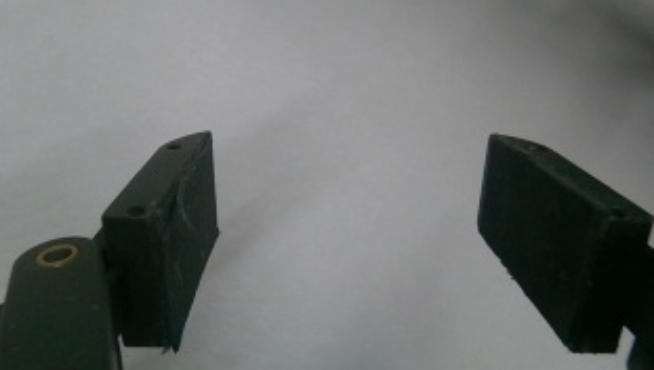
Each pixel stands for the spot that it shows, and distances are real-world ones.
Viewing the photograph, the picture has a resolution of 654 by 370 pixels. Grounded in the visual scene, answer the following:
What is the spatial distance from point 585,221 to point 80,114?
13.6 cm

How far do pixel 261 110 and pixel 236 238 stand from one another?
48mm

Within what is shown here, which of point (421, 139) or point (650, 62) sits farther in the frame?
point (650, 62)

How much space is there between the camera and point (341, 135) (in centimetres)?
17.3

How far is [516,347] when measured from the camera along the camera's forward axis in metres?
0.171

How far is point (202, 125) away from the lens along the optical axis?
152mm

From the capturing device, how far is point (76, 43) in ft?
0.470

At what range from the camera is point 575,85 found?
24.0 centimetres

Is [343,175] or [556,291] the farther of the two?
[343,175]

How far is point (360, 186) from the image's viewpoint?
6.62 inches

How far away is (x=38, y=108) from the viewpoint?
0.132 m

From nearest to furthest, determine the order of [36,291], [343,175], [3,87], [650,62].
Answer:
[36,291]
[3,87]
[343,175]
[650,62]

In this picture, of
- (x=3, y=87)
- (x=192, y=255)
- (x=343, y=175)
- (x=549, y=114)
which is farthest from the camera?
(x=549, y=114)

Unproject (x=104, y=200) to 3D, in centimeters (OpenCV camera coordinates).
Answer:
(-6.6, 0.5, 13.2)

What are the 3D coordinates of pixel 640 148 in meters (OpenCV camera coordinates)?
(0.162, -0.019, 0.243)

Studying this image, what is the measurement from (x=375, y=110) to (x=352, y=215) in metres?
0.047

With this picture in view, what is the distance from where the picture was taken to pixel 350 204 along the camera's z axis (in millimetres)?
164

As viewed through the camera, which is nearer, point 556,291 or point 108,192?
point 556,291

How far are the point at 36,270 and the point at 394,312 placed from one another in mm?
117

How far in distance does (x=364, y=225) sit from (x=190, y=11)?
10.2cm

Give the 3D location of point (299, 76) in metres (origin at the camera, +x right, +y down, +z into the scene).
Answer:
(-0.011, -0.042, 0.174)

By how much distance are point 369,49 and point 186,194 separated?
0.133 metres

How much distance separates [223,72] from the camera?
0.161 m
